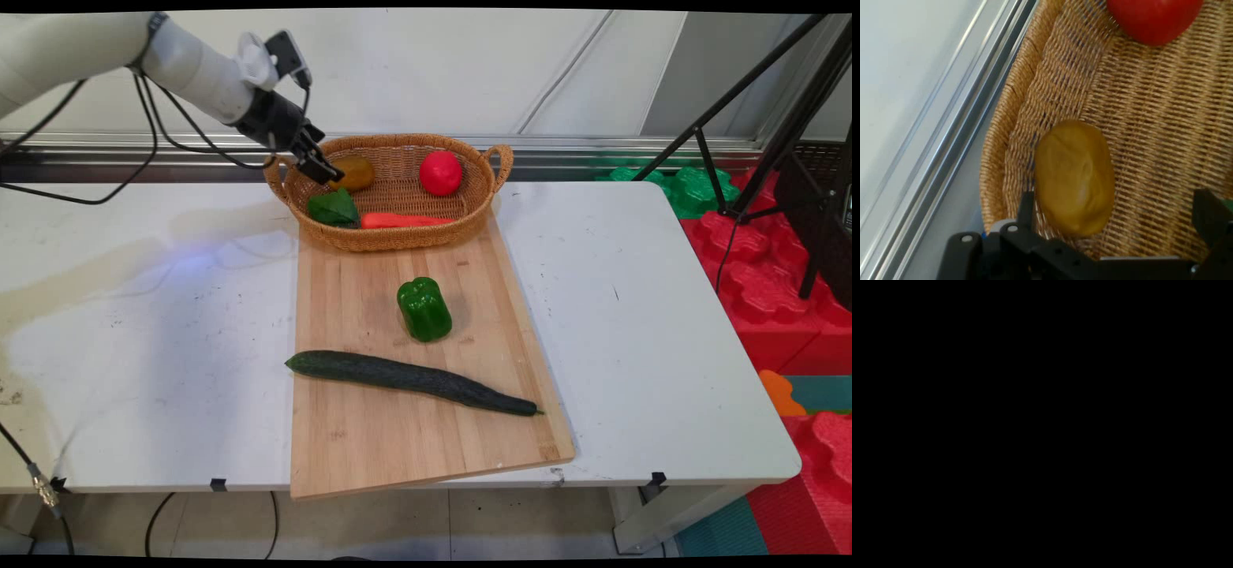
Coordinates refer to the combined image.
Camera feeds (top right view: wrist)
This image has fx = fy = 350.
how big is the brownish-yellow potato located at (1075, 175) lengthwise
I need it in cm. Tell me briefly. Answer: About 8.7 cm.
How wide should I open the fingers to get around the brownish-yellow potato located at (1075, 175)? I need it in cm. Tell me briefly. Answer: Just about 5.9 cm.
